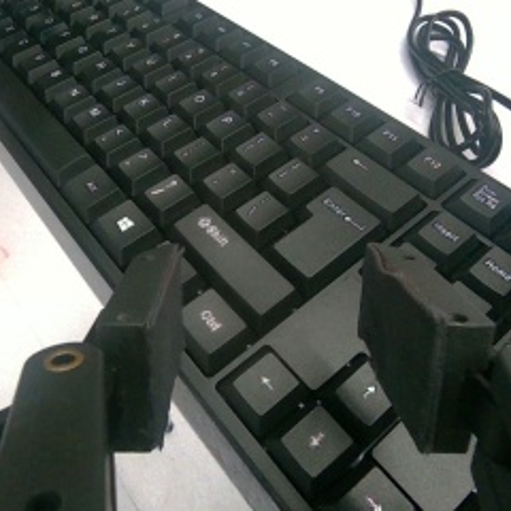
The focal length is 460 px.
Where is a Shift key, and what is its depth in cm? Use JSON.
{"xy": [250, 282], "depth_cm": 14.2}
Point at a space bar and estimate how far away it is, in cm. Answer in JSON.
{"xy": [54, 150], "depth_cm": 18.4}
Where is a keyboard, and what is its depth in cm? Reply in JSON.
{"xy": [184, 139], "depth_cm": 18.2}
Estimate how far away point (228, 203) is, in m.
0.162
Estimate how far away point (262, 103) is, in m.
0.192
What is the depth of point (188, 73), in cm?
21.0
